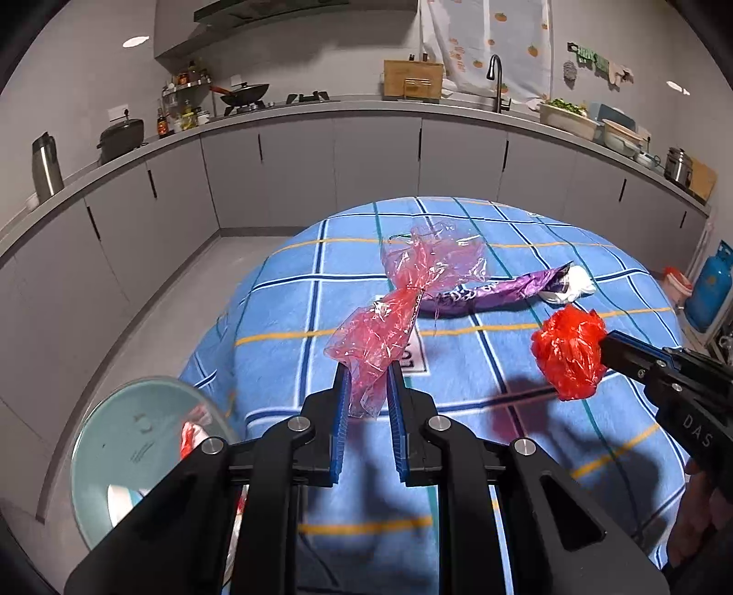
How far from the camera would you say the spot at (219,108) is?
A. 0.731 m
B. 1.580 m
B. 1.580 m
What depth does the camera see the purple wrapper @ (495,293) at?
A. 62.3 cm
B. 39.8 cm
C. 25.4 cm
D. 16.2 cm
C. 25.4 cm
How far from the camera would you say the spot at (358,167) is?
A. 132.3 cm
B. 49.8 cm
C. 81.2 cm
A. 132.3 cm
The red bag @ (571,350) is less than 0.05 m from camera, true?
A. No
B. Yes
A. No
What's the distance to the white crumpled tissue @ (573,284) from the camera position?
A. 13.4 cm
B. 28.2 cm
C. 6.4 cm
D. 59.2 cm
B. 28.2 cm
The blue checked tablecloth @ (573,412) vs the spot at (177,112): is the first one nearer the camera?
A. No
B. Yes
B. Yes
